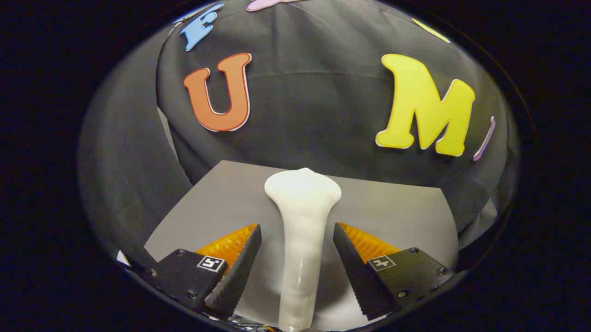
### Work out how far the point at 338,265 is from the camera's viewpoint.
Approximately 144 millimetres.

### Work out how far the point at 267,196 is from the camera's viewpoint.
Approximately 248 millimetres.

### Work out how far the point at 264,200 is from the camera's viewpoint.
Approximately 241 millimetres.

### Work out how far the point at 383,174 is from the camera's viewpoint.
Approximately 413 millimetres.

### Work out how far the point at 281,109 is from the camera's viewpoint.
Approximately 368 millimetres.

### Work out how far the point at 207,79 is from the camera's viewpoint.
Approximately 319 millimetres.

